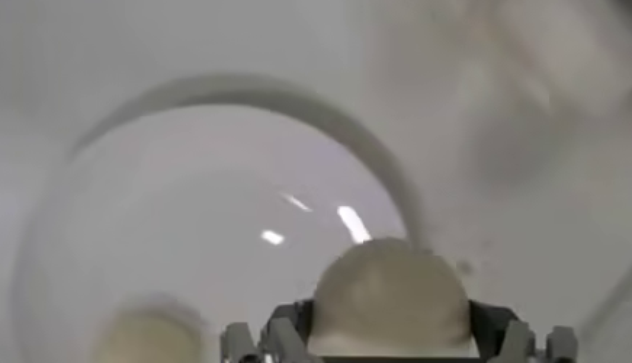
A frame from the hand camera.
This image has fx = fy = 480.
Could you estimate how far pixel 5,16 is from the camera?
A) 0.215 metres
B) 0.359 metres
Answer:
B
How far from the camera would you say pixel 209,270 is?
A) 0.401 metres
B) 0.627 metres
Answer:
A
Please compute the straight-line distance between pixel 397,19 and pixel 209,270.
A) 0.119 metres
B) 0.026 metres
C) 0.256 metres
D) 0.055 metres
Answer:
C
